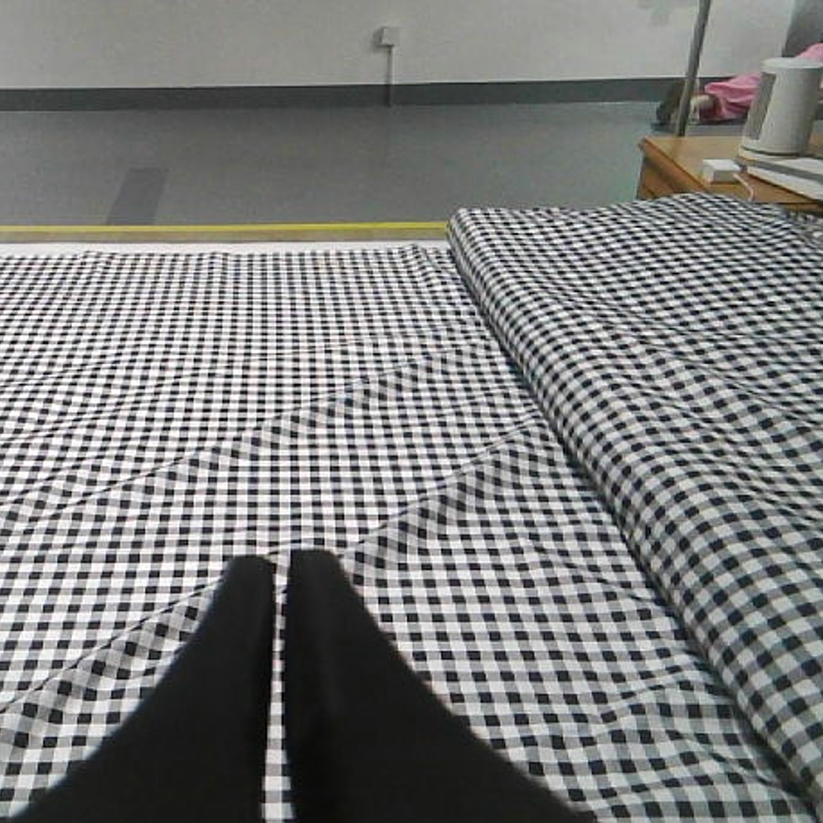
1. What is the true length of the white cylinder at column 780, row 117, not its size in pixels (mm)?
Maybe 193 millimetres.
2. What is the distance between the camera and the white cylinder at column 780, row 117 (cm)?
Looks like 181.4 centimetres.
